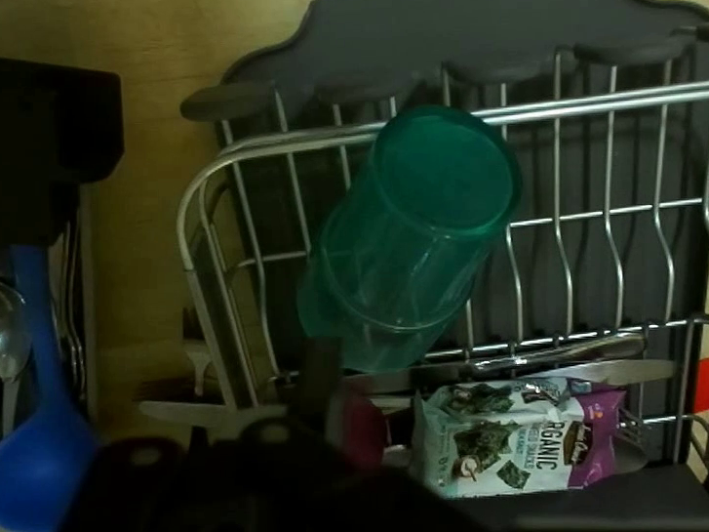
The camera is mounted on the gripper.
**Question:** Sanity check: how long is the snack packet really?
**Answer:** About 13.7 cm.

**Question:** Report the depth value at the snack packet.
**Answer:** About 46.5 cm.

